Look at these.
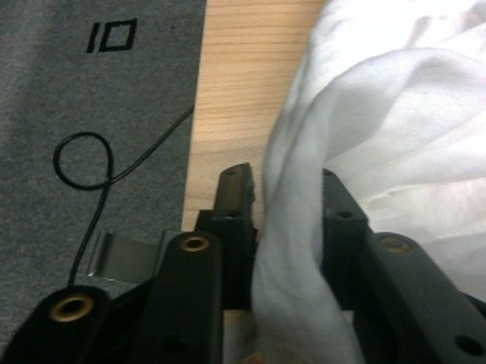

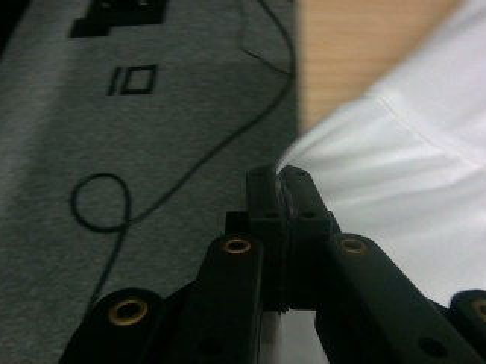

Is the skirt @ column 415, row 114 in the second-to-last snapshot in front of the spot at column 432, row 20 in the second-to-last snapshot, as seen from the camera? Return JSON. {"result": true}
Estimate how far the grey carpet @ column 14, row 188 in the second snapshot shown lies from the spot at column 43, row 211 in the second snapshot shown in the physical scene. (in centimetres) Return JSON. {"result_cm": 12.7}
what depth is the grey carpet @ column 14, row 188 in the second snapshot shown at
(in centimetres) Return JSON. {"result_cm": 90.7}
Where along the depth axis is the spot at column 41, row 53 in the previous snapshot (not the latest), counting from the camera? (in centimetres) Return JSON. {"result_cm": 101.8}
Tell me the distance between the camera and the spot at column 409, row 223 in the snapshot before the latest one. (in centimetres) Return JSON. {"result_cm": 10.9}
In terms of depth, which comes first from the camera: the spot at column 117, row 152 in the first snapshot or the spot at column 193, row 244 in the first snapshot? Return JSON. {"result": "spot at column 193, row 244 in the first snapshot"}
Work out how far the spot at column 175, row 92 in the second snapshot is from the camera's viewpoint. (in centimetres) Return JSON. {"result_cm": 100.6}
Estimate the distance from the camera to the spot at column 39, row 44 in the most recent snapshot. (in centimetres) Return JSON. {"result_cm": 117.1}
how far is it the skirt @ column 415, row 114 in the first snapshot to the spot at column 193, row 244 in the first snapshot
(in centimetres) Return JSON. {"result_cm": 9.2}
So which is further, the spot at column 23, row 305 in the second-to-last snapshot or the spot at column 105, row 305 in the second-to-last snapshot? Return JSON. {"result": "spot at column 23, row 305 in the second-to-last snapshot"}
